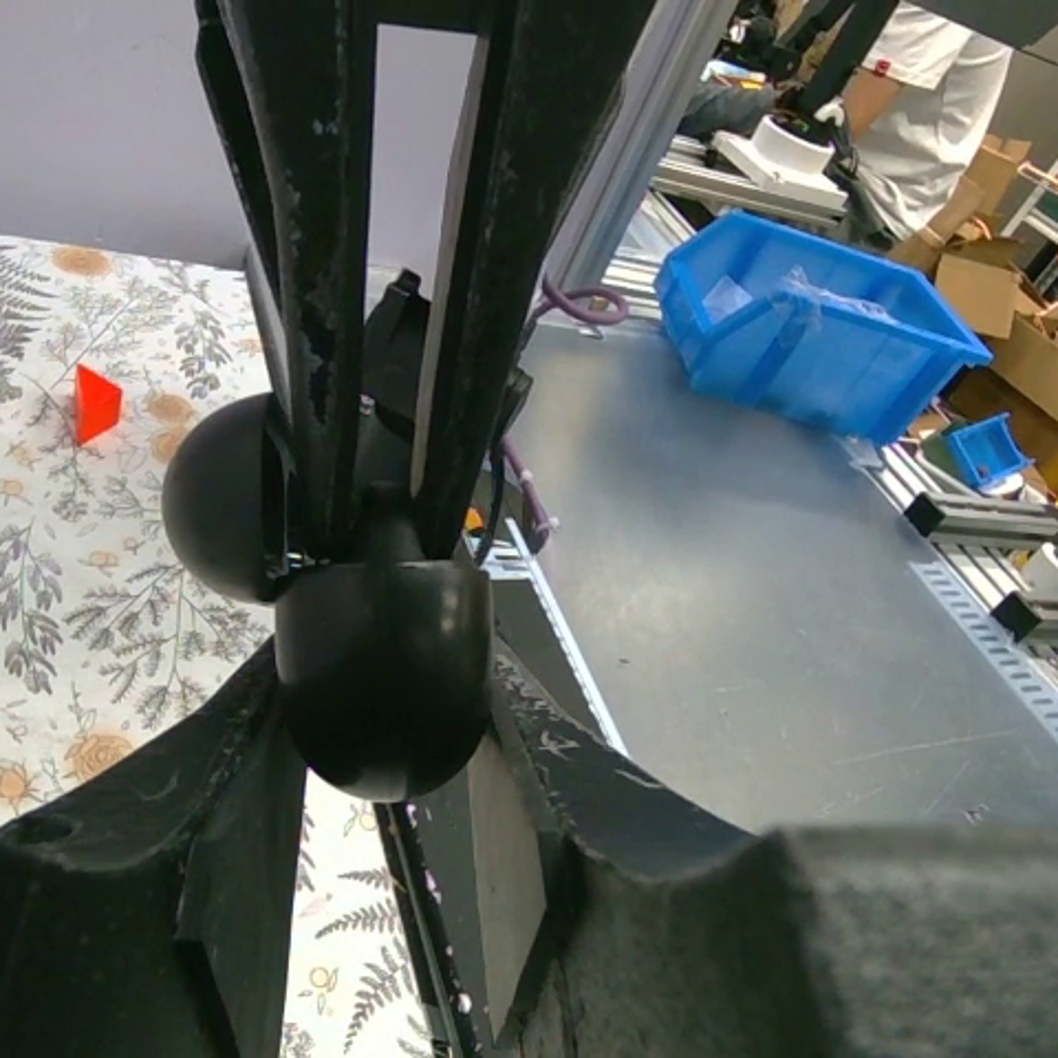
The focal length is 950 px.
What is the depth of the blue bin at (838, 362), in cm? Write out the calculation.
Real size ≈ 25.8 cm
Edge pixels: (658, 281), (949, 378)
Apparent size = √((949 − 658)² + (378 − 281)²) = 307 px
Distance from the camera = focal length × real size / apparent size = 950 × 25.8 / 307 = 79.8 cm
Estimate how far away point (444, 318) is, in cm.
9.5
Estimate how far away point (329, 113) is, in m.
0.084
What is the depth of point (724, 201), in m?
1.302
